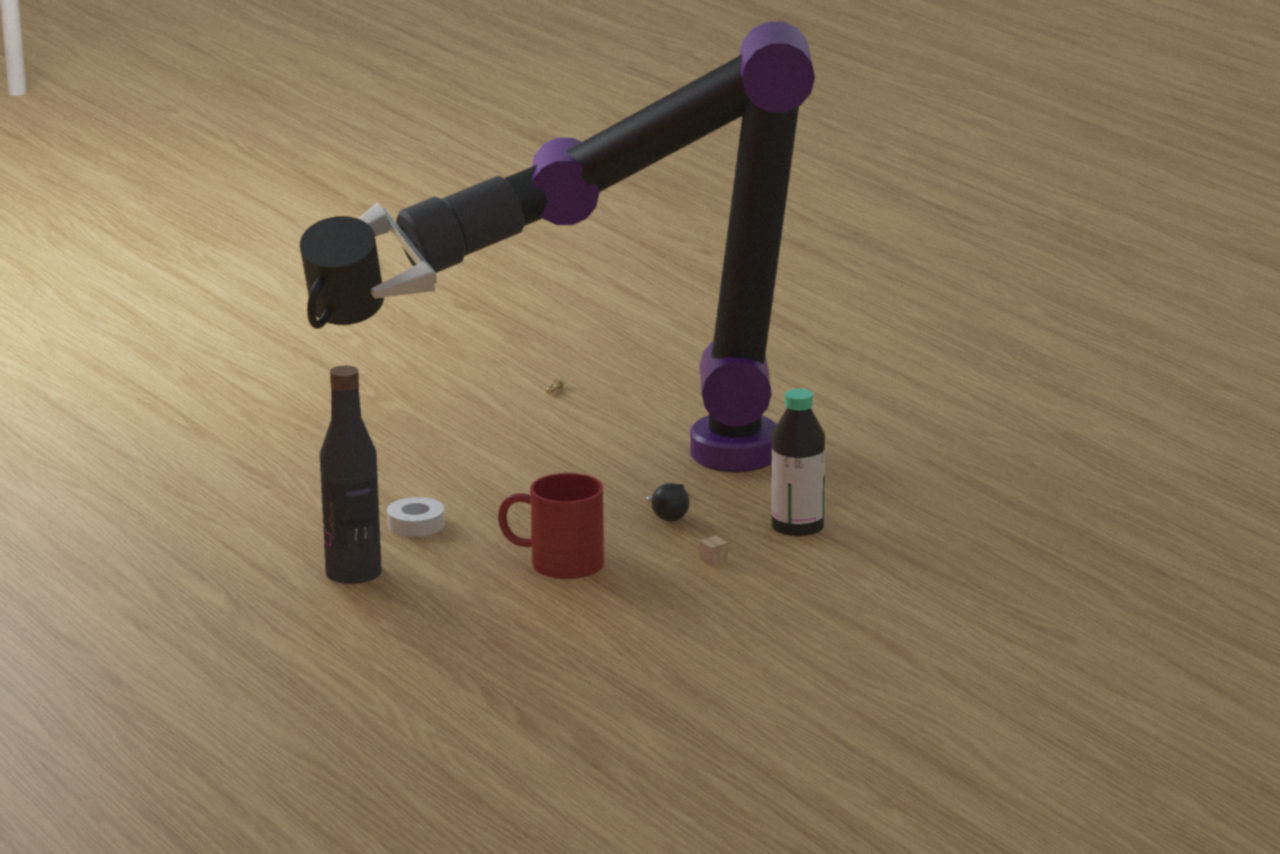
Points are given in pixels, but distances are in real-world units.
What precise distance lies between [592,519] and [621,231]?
1080 mm

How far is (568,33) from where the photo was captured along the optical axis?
538.3 cm

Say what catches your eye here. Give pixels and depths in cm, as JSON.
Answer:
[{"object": "mug", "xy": [340, 271], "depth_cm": 364.2}, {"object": "cube", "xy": [713, 550], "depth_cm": 352.0}]

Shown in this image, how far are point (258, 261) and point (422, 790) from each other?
146.7cm

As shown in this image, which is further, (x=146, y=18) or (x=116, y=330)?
(x=146, y=18)

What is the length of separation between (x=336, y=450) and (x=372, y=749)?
0.404 metres

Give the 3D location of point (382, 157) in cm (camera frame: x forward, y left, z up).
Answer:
(480.4, 37.4, 39.1)

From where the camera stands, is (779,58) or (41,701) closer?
(41,701)

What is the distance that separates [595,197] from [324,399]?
1.485ft

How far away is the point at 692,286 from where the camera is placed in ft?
14.118

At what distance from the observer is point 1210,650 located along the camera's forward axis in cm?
333.2

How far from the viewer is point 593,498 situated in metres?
3.476

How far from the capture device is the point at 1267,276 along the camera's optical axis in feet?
14.165

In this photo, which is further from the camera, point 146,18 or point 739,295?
point 146,18

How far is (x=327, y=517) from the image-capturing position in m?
3.474

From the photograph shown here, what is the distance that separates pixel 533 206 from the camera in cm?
374.1

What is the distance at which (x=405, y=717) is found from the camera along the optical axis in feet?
10.553

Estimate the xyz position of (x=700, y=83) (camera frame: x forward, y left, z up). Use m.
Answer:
(3.642, -0.067, 0.378)
